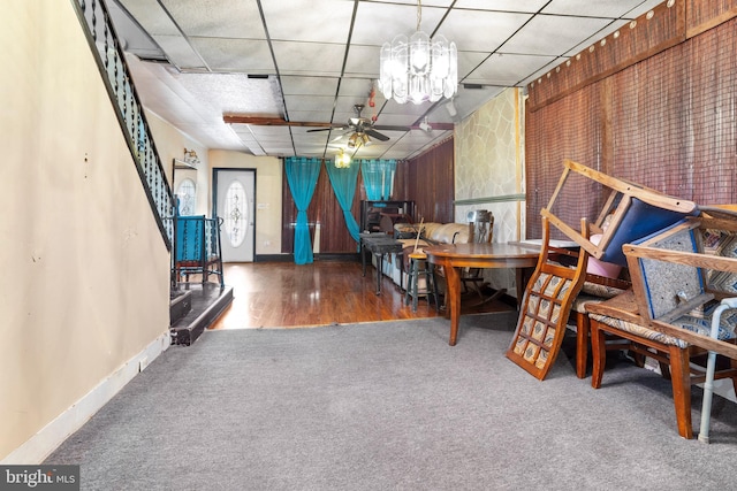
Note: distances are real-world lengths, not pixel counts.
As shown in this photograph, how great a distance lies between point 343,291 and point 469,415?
3.39 metres

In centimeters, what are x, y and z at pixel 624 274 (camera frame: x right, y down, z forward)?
(180, 20, 240)

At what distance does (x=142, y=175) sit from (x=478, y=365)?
261 centimetres

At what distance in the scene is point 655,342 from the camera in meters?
1.63

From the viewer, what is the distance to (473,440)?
152cm

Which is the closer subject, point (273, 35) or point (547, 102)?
point (273, 35)

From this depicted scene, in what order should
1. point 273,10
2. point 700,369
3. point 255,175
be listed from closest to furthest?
point 700,369 < point 273,10 < point 255,175

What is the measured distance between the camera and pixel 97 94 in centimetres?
181

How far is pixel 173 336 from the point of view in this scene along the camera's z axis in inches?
108

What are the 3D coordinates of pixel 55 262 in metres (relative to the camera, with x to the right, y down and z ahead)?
(-1.38, 0.08, 1.51)

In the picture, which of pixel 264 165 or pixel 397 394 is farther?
pixel 264 165

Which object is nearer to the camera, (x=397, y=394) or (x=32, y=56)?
(x=32, y=56)

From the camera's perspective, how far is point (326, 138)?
6566 millimetres

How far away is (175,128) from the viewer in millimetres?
6395

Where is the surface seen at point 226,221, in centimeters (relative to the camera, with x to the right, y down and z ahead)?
(-352, -60, 845)

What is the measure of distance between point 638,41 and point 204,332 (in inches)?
167

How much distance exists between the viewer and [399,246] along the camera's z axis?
4.54 meters

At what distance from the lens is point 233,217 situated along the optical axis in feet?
27.8

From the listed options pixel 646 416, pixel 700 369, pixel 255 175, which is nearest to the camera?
pixel 646 416

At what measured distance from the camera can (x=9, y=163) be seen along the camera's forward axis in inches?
49.3

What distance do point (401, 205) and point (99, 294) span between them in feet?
21.8

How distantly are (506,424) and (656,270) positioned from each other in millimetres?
1011

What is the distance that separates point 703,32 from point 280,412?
3.37 metres
